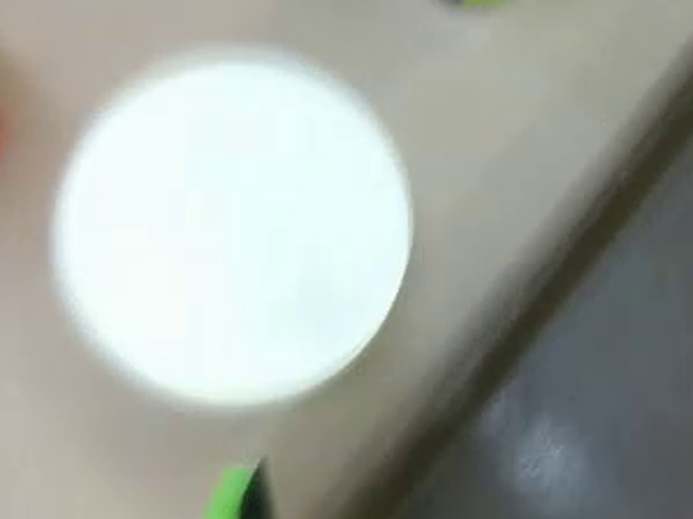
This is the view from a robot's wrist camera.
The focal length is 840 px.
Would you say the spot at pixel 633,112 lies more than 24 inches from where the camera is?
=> no
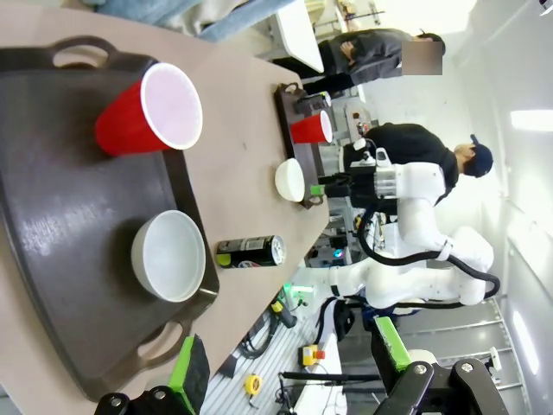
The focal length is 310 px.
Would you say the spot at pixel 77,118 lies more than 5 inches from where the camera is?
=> yes
